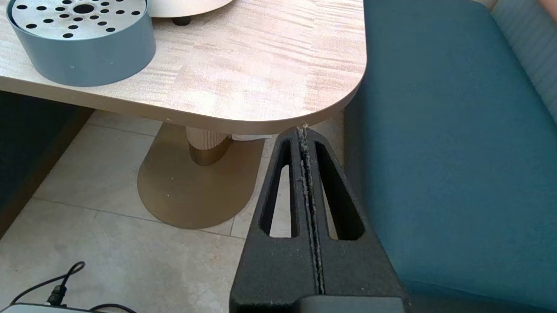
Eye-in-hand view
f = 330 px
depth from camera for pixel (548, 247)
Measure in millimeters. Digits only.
595
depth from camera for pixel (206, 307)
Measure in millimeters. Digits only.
884
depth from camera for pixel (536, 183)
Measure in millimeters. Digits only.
681
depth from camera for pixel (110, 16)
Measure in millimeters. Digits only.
298
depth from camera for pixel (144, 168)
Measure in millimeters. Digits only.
1133
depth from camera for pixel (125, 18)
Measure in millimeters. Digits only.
298
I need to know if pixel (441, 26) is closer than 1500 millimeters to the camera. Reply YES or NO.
YES
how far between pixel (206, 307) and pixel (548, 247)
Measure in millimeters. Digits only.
772
